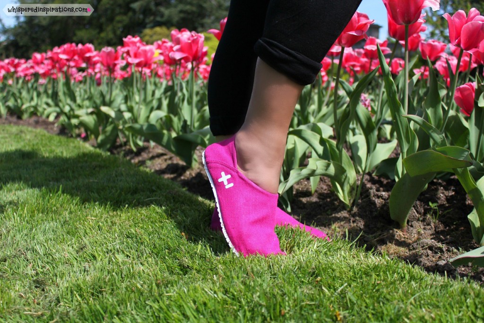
> How far should the jaws open to grab the pink canvas shoe @ <240, 203> (centimeters)? Answer in a sentence.
My estimate is 10.4 cm.
> How wide is the tulip stem @ <336, 95> from the gripper's point of view (centimeters)? Tell me briefly.
Best guess: 0.6 cm.
> How far is the tulip stem @ <336, 95> from me, looking through this camera (centimeters)? Tell me briefly.
141.7 cm.
